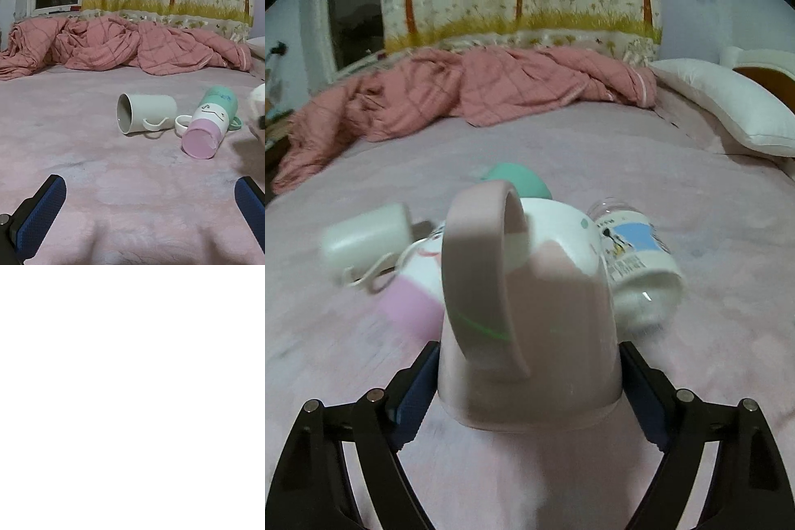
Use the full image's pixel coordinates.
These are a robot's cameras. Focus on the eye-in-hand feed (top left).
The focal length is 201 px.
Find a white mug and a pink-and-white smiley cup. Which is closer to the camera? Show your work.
White mug: at (147, 113), depth ≈ 38.6 cm
Pink-and-white smiley cup: at (207, 129), depth ≈ 32.5 cm
Compare the depths: 32.5 < 38.6
Answer: pink-and-white smiley cup
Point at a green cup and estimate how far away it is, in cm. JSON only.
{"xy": [221, 97], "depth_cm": 42.9}
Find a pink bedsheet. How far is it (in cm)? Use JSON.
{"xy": [52, 162], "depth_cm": 29.7}
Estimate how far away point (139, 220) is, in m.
0.209
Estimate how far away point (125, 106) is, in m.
0.422
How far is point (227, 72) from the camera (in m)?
1.078
